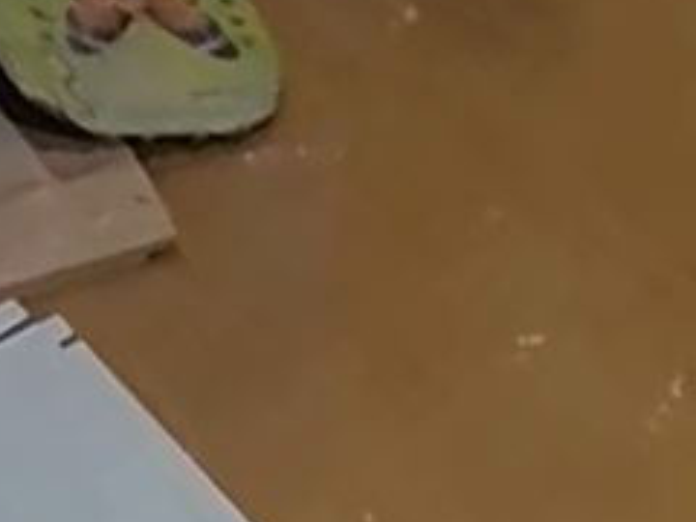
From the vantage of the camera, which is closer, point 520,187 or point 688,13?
point 520,187

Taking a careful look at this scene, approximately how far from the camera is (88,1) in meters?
0.867

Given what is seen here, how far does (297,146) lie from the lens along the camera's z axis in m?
0.848

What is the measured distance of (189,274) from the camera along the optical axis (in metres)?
0.804

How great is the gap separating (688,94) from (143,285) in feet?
1.015

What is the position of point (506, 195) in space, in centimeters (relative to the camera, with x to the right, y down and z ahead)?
(7.5, -3.1, 83.9)

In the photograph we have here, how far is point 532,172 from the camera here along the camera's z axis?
851 millimetres

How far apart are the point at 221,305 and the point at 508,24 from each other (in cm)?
23.0

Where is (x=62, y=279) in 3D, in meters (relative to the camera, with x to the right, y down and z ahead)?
(-0.128, 0.008, 0.786)

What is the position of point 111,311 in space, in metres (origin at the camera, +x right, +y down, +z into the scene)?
(-0.107, 0.023, 0.791)

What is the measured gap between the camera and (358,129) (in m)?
0.845

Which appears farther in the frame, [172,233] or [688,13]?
[688,13]

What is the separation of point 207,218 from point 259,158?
0.048m

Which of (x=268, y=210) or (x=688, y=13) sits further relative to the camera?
(x=688, y=13)

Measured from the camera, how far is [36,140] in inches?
32.04

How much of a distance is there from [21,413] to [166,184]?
0.513 feet

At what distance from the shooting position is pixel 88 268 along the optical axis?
0.791 m

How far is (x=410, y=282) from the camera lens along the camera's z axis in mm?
805

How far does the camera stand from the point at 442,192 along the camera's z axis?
82.7 cm

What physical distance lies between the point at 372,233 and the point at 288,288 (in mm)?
48

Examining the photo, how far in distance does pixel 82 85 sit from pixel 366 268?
0.162 m
